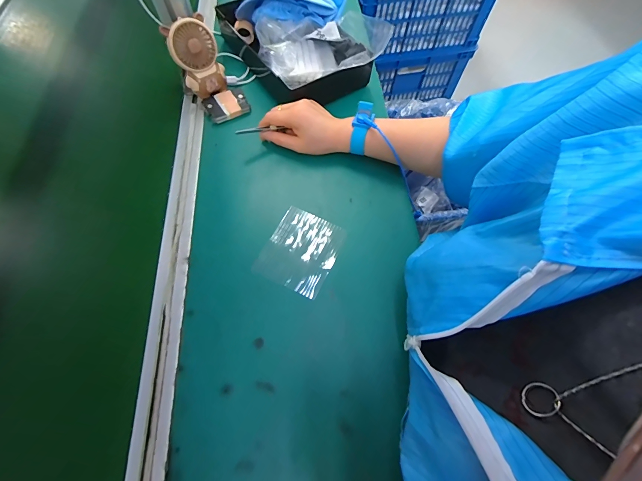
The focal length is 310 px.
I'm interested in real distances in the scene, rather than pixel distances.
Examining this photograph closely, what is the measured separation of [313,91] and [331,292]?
0.345 meters

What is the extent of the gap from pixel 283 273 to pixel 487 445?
26.5 centimetres

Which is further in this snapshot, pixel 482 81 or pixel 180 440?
pixel 482 81

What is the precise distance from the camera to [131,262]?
2.114 feet

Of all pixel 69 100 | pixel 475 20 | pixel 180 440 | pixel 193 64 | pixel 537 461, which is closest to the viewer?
pixel 537 461

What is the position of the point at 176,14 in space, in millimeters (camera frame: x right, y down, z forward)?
(-213, -332, 447)

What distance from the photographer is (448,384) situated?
0.213 metres

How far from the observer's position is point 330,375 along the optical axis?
340 millimetres

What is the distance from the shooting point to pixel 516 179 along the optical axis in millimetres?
240

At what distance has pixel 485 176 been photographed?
0.259 meters

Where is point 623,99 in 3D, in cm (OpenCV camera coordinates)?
(16.7, -7.8, 17.0)

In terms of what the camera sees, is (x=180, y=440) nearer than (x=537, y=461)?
No

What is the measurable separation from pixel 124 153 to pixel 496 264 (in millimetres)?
802

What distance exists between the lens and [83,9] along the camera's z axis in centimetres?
70.3

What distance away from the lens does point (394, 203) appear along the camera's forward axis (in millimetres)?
429

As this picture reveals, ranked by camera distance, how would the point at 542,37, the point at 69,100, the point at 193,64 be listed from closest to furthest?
the point at 193,64 < the point at 69,100 < the point at 542,37

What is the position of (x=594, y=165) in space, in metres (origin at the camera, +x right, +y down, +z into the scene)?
(0.151, -0.041, 0.170)

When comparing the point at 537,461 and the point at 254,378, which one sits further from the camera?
the point at 254,378

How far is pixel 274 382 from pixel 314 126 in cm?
33.1

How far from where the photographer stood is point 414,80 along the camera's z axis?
3.824 feet

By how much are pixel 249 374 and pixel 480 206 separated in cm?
28.9

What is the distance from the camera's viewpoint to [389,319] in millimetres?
362

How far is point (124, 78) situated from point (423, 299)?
0.861m
